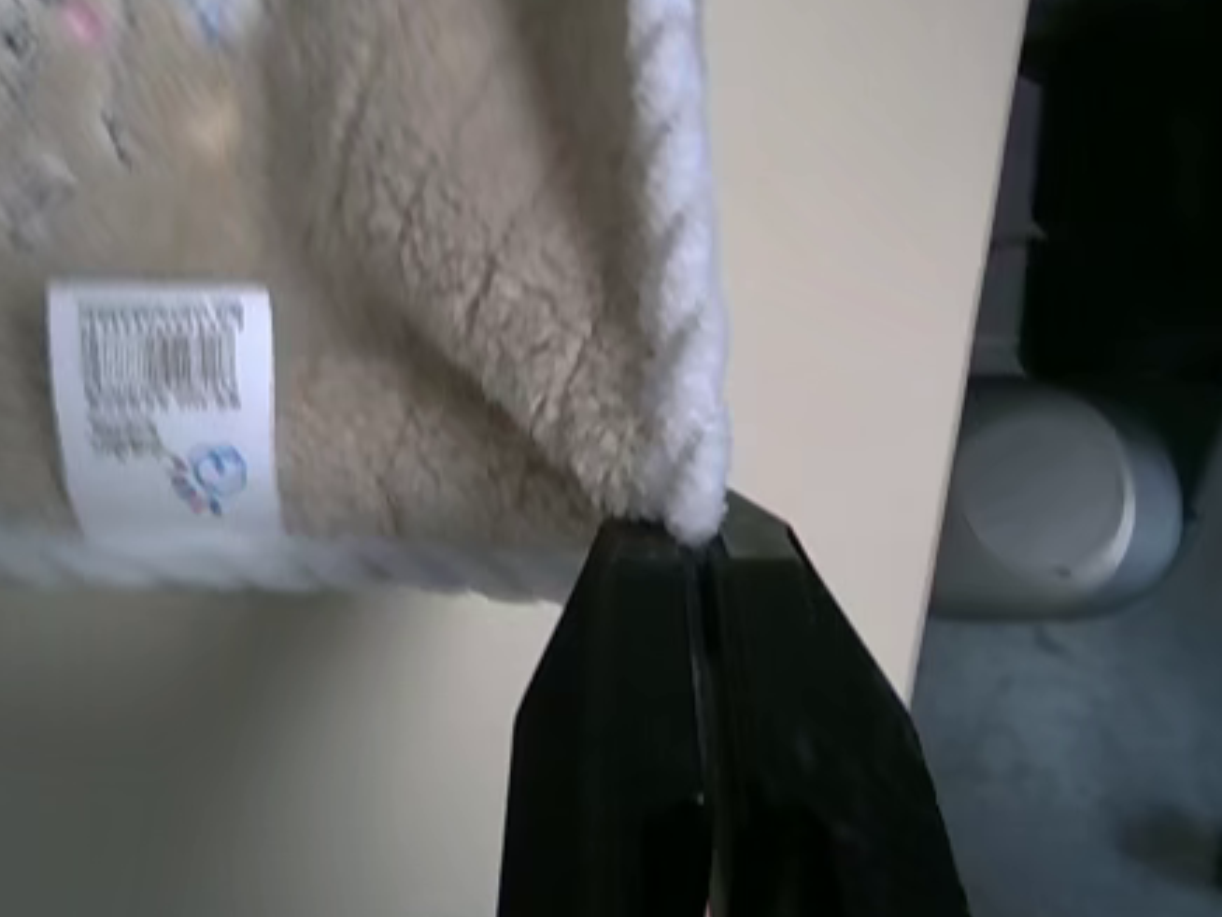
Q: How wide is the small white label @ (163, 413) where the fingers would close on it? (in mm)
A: 30 millimeters
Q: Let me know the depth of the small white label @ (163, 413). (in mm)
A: 155 millimeters
